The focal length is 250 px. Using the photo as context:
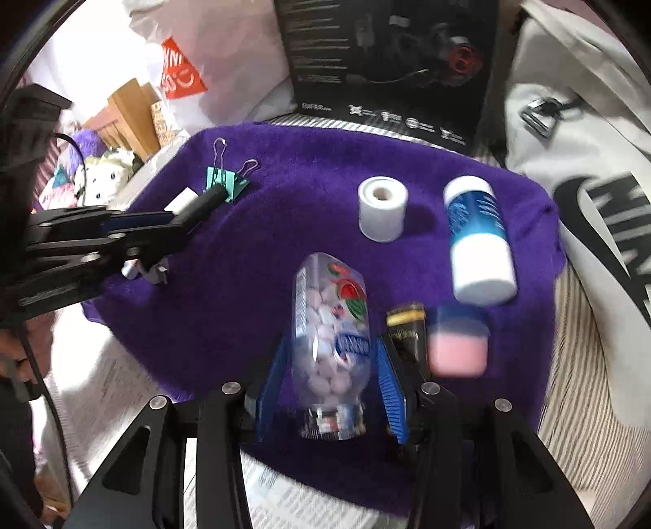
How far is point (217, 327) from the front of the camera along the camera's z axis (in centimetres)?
14.5

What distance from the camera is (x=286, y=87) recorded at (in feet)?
0.777

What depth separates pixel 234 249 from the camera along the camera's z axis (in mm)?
171

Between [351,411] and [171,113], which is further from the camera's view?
[171,113]

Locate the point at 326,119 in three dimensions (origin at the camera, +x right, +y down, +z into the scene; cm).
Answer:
(-0.5, -18.5, 25.4)

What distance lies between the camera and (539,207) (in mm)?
117

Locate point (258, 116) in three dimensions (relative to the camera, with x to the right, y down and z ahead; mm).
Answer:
(-90, -202, 260)

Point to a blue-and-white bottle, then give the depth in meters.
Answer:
(478, 240), 0.112 meters

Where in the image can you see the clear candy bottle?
(332, 326)

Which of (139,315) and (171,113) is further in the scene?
(171,113)

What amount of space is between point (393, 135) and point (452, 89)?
0.278ft

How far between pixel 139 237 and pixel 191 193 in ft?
0.257

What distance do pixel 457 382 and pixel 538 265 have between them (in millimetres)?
83

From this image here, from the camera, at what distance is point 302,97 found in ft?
0.782

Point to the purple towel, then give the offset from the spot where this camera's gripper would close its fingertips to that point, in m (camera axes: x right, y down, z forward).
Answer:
(285,204), offset (-0.036, -0.093, 0.056)

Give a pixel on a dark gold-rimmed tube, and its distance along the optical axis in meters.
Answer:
[407, 330], 0.115 meters

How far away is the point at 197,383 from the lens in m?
0.129

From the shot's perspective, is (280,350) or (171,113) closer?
(280,350)

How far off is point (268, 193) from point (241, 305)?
0.096 metres

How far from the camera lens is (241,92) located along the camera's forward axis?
0.713ft

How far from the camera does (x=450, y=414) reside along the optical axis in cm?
6.1
